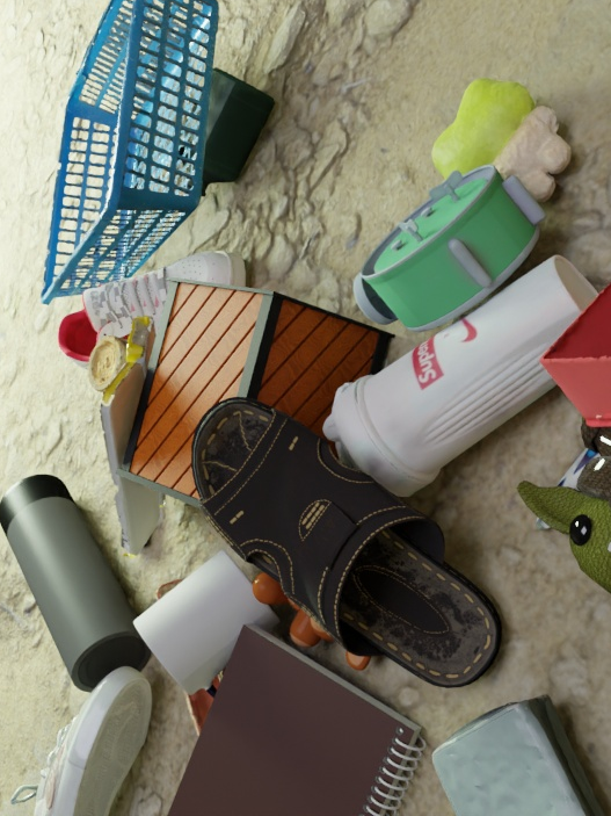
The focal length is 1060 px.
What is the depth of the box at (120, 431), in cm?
96.8
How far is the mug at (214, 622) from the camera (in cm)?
89.6
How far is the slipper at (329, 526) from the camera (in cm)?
74.5
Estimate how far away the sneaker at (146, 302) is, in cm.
107.4
